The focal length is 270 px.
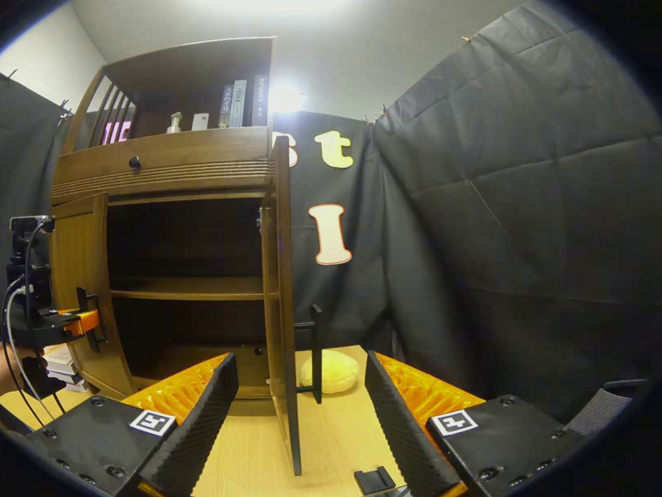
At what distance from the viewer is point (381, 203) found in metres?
1.362

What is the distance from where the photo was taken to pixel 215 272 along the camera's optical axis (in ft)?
2.650

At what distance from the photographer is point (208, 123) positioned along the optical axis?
0.711 meters

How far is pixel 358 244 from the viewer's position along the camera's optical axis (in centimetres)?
134.8

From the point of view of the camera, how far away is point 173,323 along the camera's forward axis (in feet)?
2.585

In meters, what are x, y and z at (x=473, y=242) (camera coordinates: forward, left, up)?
(0.719, -0.442, 0.019)

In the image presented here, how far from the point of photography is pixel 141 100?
649 mm

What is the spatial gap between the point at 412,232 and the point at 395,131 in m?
0.619

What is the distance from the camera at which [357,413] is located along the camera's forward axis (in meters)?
0.527

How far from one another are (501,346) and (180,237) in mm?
1090

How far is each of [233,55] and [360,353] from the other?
49.77 inches

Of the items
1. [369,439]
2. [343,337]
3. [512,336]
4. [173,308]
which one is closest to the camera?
[369,439]

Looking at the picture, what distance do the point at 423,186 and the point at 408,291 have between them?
0.492 m

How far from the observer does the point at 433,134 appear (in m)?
0.883

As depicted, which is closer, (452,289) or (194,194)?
(194,194)

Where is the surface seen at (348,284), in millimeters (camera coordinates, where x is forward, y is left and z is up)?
(1309, -89, -205)

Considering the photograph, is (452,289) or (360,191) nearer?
(452,289)

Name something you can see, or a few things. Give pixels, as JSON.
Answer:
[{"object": "light wooden table", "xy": [261, 452]}]
